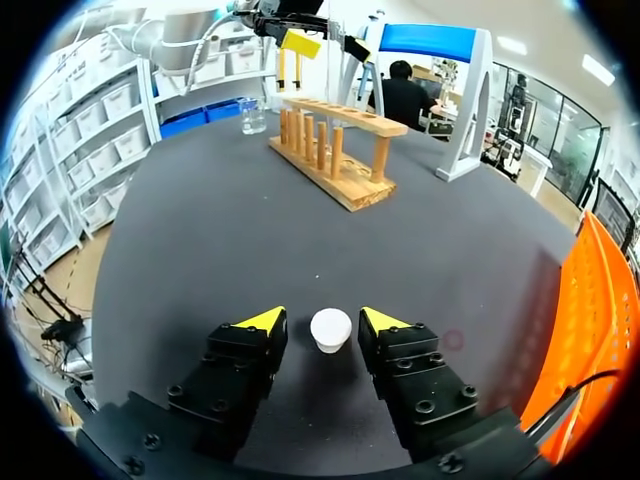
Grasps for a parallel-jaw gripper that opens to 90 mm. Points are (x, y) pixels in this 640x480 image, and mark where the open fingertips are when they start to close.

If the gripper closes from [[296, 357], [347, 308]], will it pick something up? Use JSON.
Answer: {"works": true}

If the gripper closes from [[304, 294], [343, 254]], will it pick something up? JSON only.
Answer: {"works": false, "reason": "misses"}

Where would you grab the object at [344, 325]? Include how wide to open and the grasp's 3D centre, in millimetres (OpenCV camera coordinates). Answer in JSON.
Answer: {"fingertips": [[295, 333], [364, 340]], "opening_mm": 42, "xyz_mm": [3, 63, 116]}

